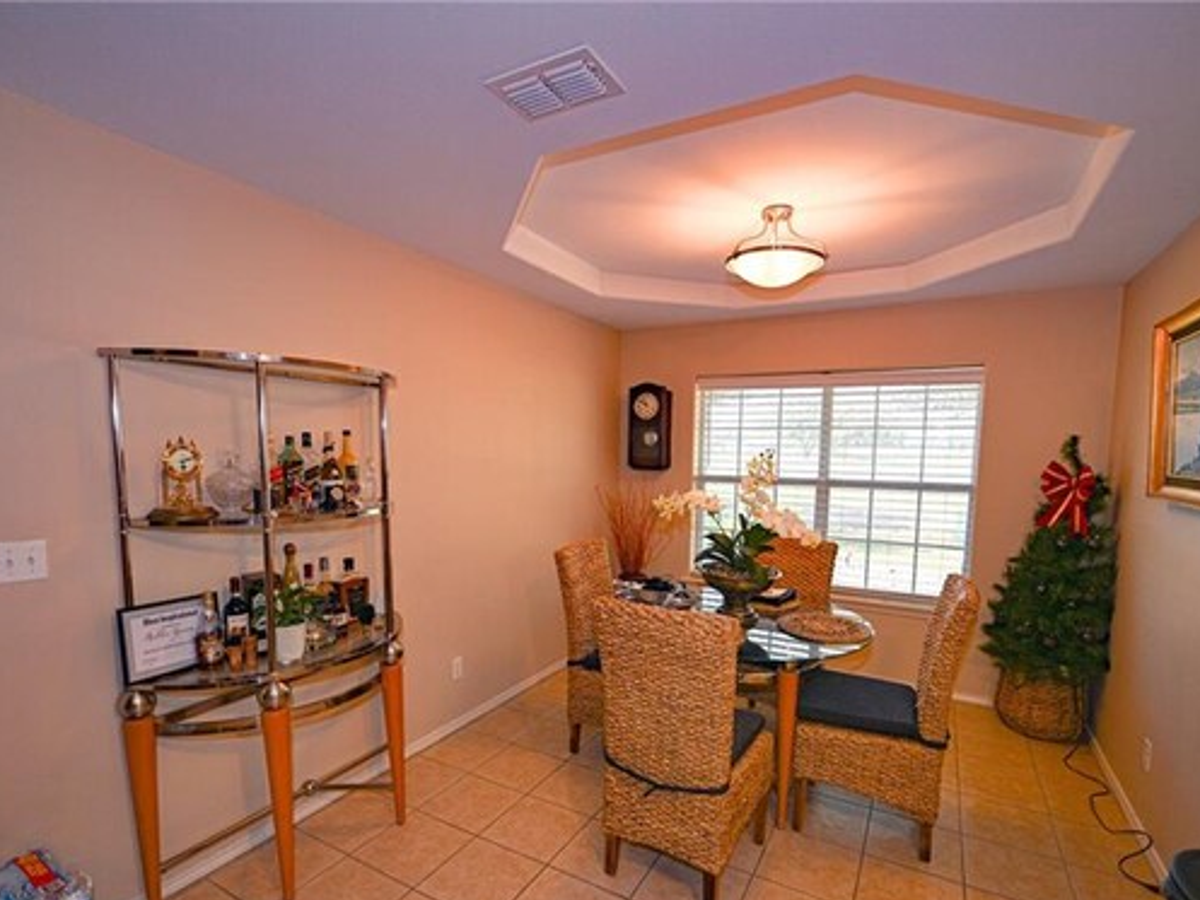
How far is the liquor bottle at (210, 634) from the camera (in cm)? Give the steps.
Edge pixels: (207, 591), (211, 667)
Actual span ≈ 24.9 cm
Apparent span = √((211 − 207)² + (667 − 591)²) = 76 px
Focal length ≈ 610 px
Depth = focal length × actual span / apparent span = 610 × 24.9 / 76 = 199.9 cm
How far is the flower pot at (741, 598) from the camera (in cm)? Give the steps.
Edge pixels: (698, 575), (774, 575)
Actual span ≈ 33.2 cm
Apparent span = 774 − 698 = 76 px
Depth = focal length × actual span / apparent span = 610 × 33.2 / 76 = 266.5 cm
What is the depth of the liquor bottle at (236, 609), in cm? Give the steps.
Edge pixels: (236, 576), (236, 641)
Actual span ≈ 21.8 cm
Apparent span = 641 − 576 = 65 px
Depth = focal length × actual span / apparent span = 610 × 21.8 / 65 = 204.6 cm
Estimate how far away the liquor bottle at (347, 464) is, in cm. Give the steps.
Edge pixels: (344, 428), (353, 510)
Actual span ≈ 32.1 cm
Apparent span = √((353 − 344)² + (510 − 428)²) = 82 px
Depth = focal length × actual span / apparent span = 610 × 32.1 / 82 = 238.8 cm
